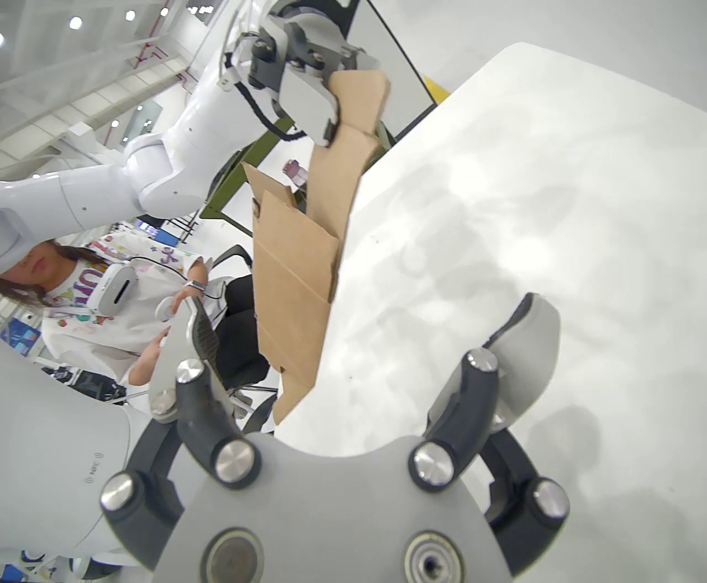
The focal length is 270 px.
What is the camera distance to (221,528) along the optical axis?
0.05m

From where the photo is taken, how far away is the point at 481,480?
194 millimetres

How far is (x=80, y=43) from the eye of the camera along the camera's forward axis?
12.413ft

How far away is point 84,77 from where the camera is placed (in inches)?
167.57

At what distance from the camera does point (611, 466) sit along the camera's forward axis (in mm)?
144

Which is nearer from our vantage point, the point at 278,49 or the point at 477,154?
the point at 278,49

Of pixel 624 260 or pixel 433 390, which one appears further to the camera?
pixel 433 390

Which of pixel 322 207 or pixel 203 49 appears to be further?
pixel 203 49

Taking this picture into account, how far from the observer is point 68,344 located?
659mm

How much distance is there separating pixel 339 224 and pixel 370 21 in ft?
4.76

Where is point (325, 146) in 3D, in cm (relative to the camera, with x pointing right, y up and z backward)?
(-0.9, 6.7, -13.1)

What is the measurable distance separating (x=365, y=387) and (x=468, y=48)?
2134 millimetres

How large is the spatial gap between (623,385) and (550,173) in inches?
8.36

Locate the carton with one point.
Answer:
[291, 276]

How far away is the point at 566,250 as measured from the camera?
22.2cm

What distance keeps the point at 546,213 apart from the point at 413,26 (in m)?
3.19

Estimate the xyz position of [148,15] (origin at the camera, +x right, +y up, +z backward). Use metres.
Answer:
(-3.762, 5.119, -4.552)

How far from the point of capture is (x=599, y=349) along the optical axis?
177 mm
